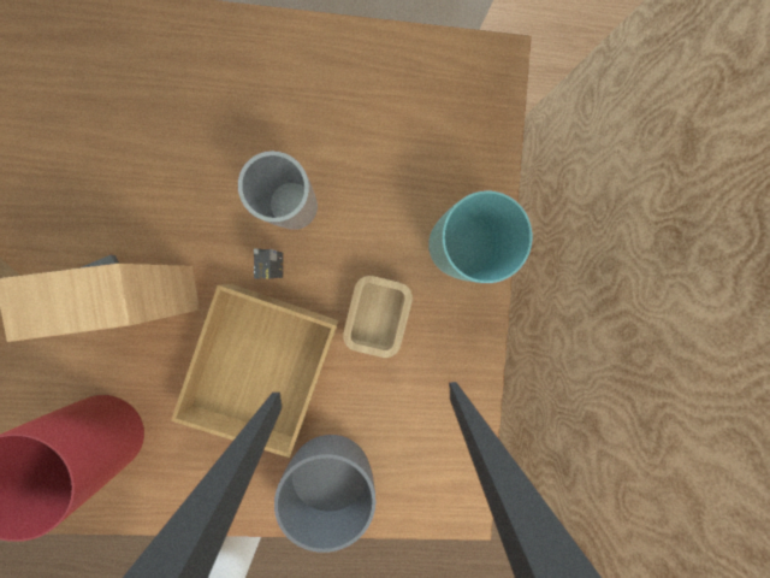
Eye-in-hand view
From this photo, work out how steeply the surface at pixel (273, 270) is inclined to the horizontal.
Around 88 deg.
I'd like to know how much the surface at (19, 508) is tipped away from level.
Around 90 deg.
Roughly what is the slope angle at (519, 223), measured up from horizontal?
Around 89 deg.
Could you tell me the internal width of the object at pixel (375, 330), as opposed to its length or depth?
Around 4.9 centimeters.
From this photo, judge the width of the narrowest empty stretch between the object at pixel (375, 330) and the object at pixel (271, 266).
Around 8.4 centimeters.
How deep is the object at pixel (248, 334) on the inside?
Around 3.6 centimeters.
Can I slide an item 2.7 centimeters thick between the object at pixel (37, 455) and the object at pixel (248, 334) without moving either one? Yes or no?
Yes.
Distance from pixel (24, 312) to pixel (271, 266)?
Around 19.0 centimeters.
